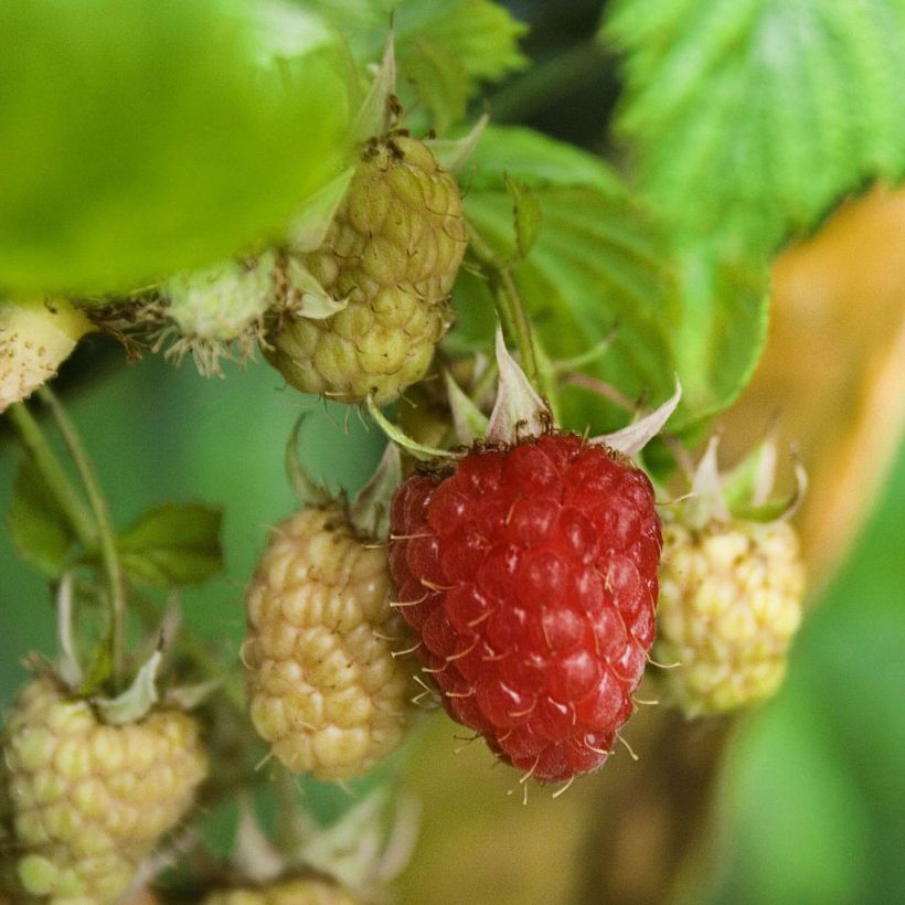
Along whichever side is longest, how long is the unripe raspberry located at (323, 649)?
It measures roughly 1.9 centimetres.
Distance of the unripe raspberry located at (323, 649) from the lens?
The depth is 13.8 centimetres.
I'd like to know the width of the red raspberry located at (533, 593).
Something like 1.7 centimetres.
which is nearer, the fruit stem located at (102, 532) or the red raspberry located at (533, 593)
The red raspberry is nearer the lens.
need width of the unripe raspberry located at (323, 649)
I'd estimate 1.1 centimetres.
